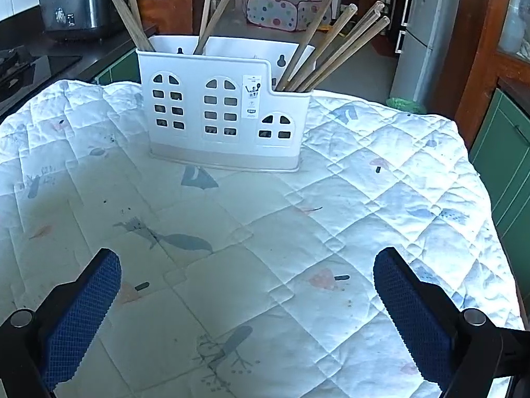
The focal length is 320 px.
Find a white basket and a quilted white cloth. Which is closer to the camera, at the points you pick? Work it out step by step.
White basket: at (212, 107), depth ≈ 34.7 cm
Quilted white cloth: at (247, 345), depth ≈ 22.2 cm
Depths: 22.2 < 34.7
Answer: quilted white cloth
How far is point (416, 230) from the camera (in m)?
0.32
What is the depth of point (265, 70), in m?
0.31
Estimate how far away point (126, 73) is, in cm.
91.3
